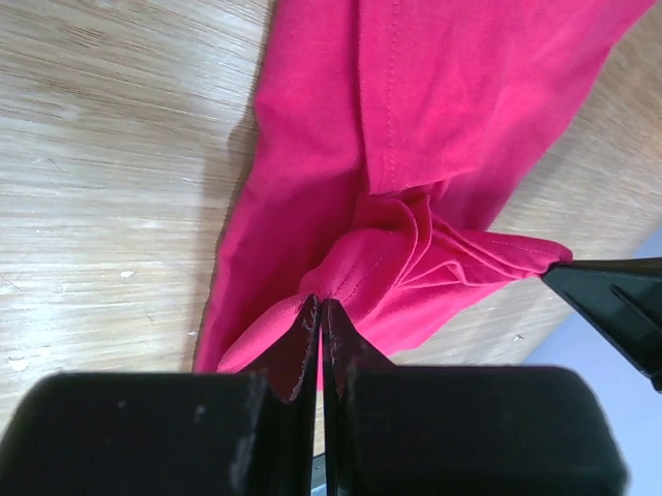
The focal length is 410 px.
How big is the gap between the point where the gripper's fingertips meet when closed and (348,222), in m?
0.064

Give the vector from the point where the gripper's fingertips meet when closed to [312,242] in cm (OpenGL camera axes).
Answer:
(-0.6, 2.2, -5.3)

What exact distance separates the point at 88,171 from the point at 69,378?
4.88 inches

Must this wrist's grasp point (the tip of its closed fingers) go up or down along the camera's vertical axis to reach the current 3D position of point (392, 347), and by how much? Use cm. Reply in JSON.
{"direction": "down", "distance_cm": 5.0}

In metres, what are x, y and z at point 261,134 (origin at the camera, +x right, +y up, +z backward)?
(-0.027, 0.044, -0.154)

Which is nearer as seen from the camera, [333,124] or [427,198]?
[333,124]

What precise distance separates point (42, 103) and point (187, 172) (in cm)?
4.9

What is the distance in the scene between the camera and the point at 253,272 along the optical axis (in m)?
0.199

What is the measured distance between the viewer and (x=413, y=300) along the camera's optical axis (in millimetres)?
232

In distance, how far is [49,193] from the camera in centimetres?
13.3

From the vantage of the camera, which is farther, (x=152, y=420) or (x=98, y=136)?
(x=98, y=136)

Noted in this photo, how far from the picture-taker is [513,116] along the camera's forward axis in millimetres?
223

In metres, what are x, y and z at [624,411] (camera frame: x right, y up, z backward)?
(0.493, -0.273, -0.677)

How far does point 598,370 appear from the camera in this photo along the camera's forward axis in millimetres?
704

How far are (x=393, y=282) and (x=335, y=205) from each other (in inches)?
1.79

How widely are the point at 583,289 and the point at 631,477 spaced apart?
653 millimetres

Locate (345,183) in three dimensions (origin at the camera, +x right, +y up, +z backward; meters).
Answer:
(0.006, 0.030, -0.185)

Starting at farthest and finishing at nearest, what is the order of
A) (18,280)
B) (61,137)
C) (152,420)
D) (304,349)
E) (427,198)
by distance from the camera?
(427,198)
(18,280)
(61,137)
(304,349)
(152,420)

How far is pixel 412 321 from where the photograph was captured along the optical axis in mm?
254

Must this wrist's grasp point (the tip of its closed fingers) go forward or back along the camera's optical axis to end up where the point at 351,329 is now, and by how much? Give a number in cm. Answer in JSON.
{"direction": "back", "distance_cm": 4.4}

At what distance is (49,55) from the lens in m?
0.110

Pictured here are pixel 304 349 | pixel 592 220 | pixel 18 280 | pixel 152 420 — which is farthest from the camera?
pixel 592 220

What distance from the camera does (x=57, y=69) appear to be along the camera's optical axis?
11.3 cm

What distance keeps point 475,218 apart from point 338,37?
0.172 meters

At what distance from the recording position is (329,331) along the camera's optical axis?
10.4cm

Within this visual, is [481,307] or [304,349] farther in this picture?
[481,307]

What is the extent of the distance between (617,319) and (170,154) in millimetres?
259
